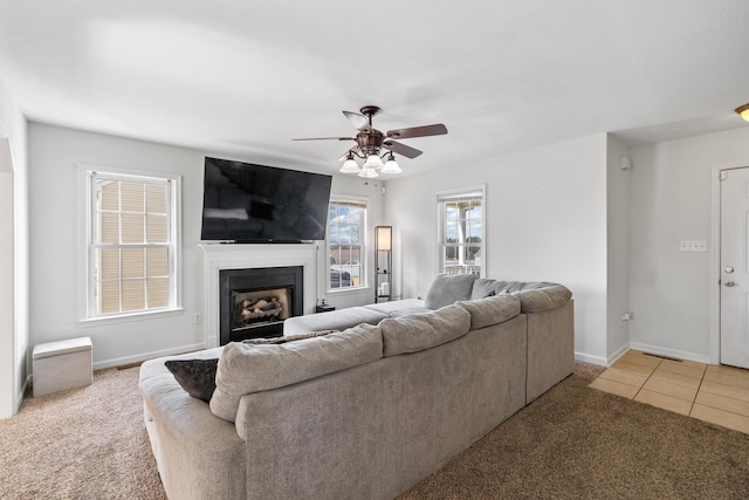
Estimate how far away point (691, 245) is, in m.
3.75
